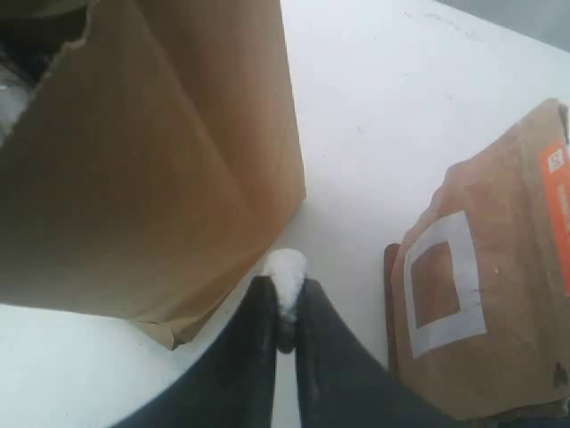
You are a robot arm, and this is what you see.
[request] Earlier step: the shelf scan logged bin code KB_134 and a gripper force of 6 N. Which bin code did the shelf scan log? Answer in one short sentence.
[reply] The shelf scan logged bin code KB_134.
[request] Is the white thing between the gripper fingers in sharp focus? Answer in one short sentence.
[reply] No, the white thing between the fingers looks blurry.
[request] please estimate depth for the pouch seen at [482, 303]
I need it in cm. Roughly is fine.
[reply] 20 centimetres
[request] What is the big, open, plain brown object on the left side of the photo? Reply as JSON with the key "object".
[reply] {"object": "paper bag"}
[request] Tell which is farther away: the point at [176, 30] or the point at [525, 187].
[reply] the point at [525, 187]
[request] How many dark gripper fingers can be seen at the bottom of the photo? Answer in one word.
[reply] Two
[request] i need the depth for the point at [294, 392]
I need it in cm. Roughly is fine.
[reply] 29 centimetres
